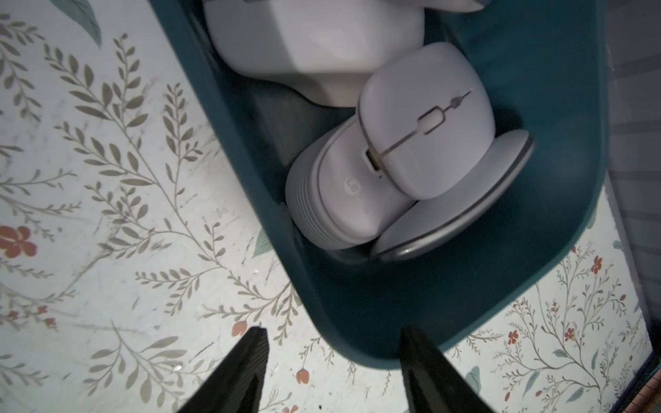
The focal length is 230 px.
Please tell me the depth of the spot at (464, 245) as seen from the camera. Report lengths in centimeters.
14.1 cm.
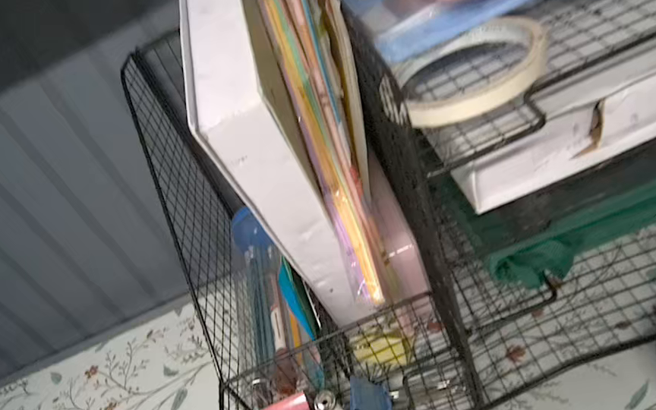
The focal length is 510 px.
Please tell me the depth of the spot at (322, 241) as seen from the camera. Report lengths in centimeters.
36.3 cm.
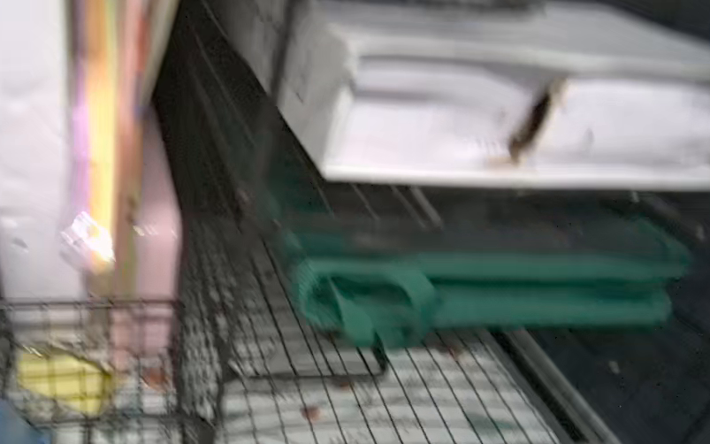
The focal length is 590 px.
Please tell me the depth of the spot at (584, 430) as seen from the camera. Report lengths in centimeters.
35.9 cm.
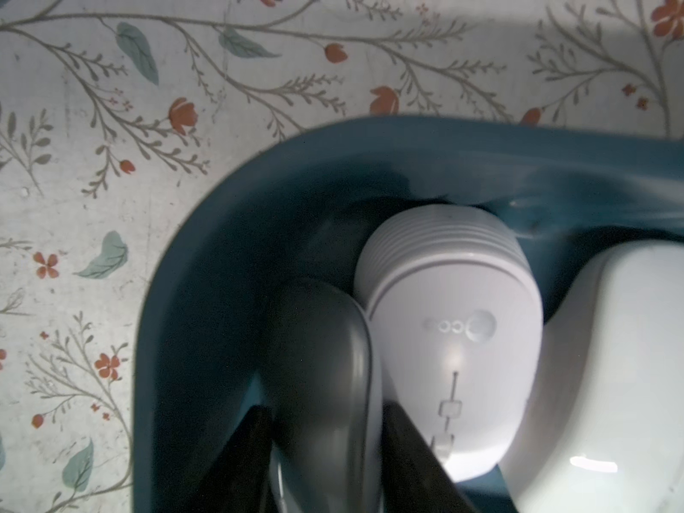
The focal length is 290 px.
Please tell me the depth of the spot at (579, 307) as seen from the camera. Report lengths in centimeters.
9.8 cm.
